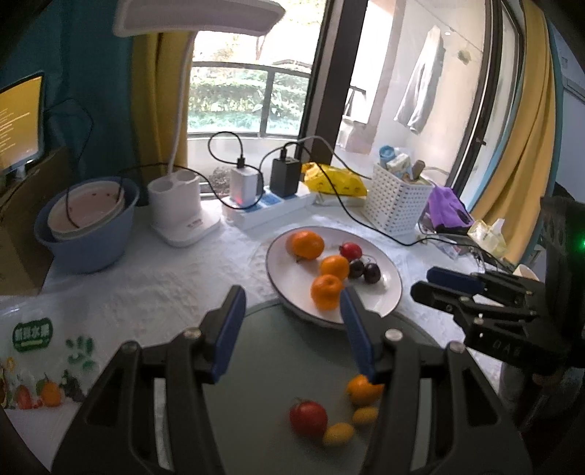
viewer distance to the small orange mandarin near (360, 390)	15.1 cm
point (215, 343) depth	7.2 cm
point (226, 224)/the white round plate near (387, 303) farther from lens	point (226, 224)
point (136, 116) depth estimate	23.8 cm
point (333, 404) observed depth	16.0 cm
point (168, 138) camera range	27.9 cm
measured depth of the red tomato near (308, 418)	12.9 cm
